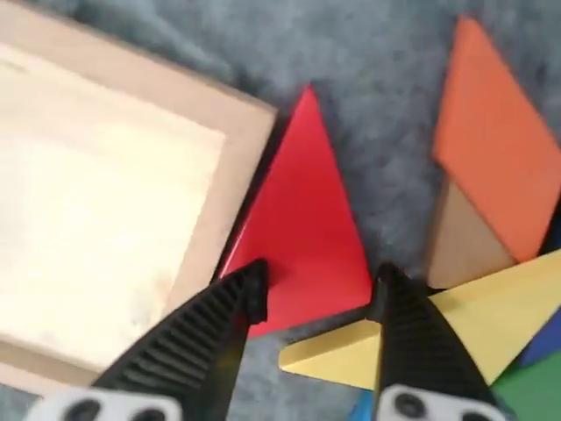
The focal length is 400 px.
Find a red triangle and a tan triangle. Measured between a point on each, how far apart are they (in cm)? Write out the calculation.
Red triangle: at (299, 225), depth: about 11.2 cm
Tan triangle: at (466, 252), depth: about 11.5 cm
Offset in the image plane: about 4.9 cm
Depth offset = 11.5 - 11.2 = 0.3 cm
Distance = sqrt(offset in the image plane^2 + depth offset^2) = sqrt(4.9^2 + 0.3^2) = 4.9 cm
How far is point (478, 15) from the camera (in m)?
0.097
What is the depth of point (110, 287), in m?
0.132
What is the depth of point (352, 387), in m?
0.146
